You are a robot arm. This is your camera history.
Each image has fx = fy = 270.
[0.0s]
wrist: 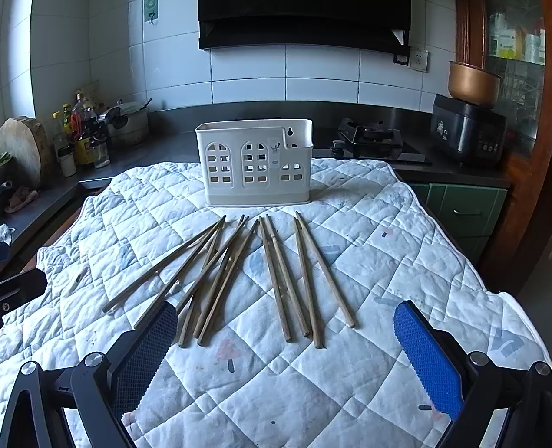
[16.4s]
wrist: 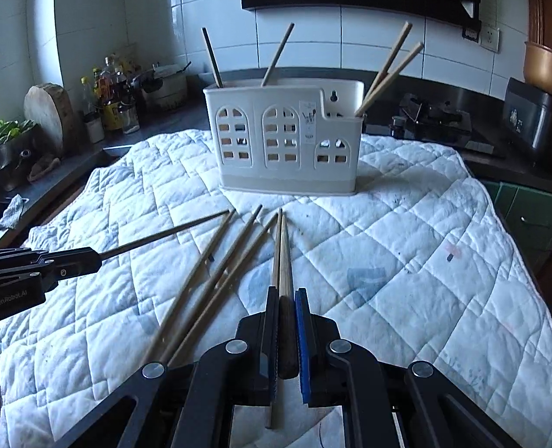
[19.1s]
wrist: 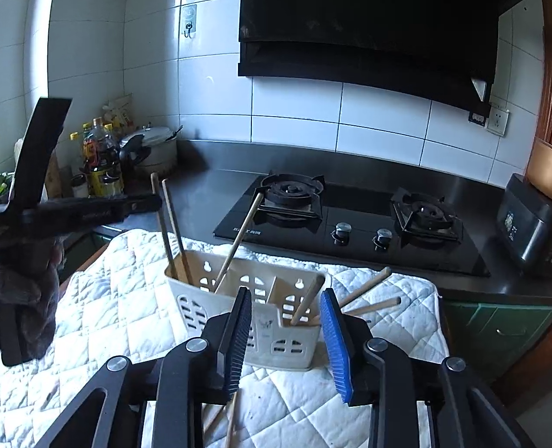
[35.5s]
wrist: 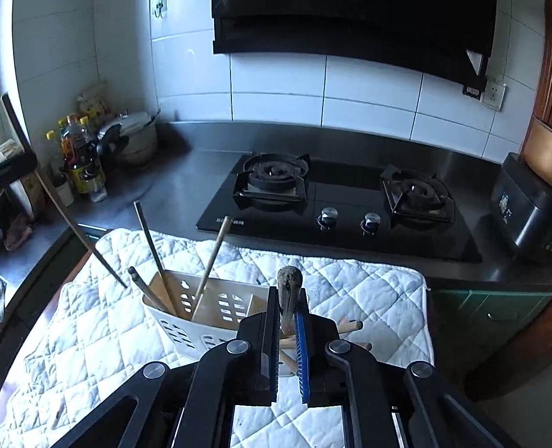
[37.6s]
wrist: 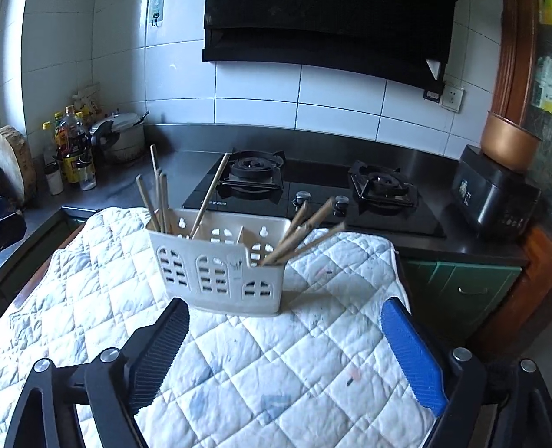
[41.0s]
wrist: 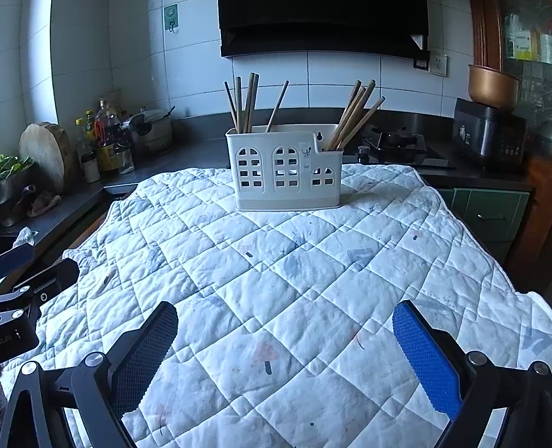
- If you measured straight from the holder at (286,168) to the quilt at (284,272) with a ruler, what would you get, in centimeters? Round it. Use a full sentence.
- The distance separating the holder at (286,168) and the quilt at (284,272) is roughly 19 cm.
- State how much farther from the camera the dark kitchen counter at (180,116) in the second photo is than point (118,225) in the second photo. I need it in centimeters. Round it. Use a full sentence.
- Compared with point (118,225) in the second photo, the dark kitchen counter at (180,116) in the second photo is farther from the lens by 53 cm.
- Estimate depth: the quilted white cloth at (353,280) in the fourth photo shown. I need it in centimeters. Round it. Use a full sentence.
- The camera is separated from the quilted white cloth at (353,280) in the fourth photo shown by 48 cm.
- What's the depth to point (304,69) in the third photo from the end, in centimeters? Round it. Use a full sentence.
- Looking through the camera, point (304,69) in the third photo from the end is about 78 cm away.
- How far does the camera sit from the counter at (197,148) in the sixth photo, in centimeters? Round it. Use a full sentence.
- The range from the camera to the counter at (197,148) in the sixth photo is 105 cm.
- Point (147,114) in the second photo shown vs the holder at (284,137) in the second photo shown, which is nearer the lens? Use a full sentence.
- Measured from the camera, the closer of point (147,114) in the second photo shown and the holder at (284,137) in the second photo shown is the holder at (284,137) in the second photo shown.
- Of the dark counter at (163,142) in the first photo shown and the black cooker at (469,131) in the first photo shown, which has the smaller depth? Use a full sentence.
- In the depth comparison of the dark counter at (163,142) in the first photo shown and the black cooker at (469,131) in the first photo shown, the closer one is the black cooker.
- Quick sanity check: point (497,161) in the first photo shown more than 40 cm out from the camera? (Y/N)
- Y.
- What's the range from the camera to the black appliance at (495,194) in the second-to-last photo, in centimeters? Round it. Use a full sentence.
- Judging by eye, the black appliance at (495,194) in the second-to-last photo is 58 cm from the camera.
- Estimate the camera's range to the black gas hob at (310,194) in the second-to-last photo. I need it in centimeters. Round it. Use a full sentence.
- The black gas hob at (310,194) in the second-to-last photo sits 80 cm from the camera.
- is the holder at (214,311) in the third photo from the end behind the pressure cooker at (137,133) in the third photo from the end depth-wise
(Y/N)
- N.
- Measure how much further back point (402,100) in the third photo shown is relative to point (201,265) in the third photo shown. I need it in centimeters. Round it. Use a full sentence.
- The extra depth of point (402,100) in the third photo shown over point (201,265) in the third photo shown is 45 cm.
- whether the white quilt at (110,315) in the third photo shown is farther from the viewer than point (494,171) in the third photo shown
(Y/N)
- N.
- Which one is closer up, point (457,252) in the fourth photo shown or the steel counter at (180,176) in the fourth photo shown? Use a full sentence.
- Of point (457,252) in the fourth photo shown and the steel counter at (180,176) in the fourth photo shown, the camera is closer to point (457,252) in the fourth photo shown.
